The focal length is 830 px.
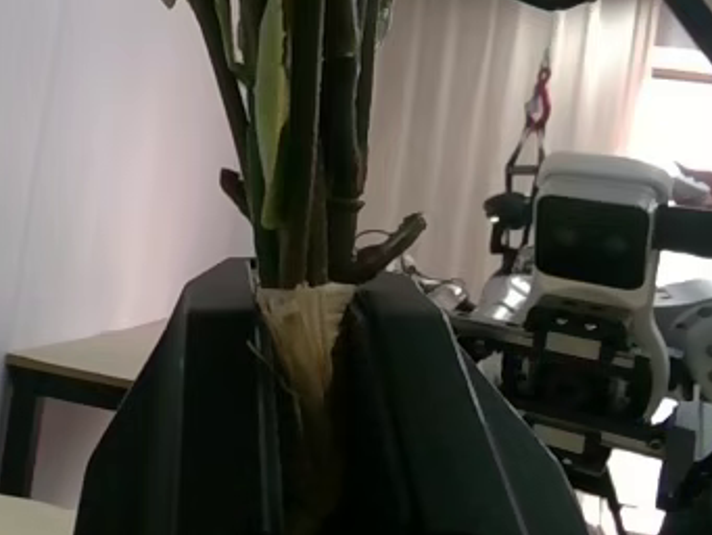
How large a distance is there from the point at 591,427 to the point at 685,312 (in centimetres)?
10.4

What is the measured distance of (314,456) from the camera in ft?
0.254

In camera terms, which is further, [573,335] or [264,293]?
[573,335]

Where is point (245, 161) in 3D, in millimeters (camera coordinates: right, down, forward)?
(-12, -11, 88)

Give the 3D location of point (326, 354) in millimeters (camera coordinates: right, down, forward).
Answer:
(-3, 8, 80)

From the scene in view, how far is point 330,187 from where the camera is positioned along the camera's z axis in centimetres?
8.7

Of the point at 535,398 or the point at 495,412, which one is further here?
the point at 535,398

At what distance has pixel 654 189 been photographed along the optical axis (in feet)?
1.006

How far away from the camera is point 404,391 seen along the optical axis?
0.071m

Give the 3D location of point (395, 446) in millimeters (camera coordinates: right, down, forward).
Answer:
(3, 14, 67)

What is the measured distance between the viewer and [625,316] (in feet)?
1.021

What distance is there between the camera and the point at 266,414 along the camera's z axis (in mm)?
68

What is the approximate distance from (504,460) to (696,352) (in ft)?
1.119

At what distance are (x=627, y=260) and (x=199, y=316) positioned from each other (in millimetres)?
255

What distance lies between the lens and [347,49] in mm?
85

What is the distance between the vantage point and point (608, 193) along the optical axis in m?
0.305

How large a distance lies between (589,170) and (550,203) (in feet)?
0.063

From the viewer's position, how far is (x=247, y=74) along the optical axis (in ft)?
0.281

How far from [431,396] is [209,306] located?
0.022 m

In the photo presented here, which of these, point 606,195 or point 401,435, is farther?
point 606,195

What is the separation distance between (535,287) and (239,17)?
0.254m
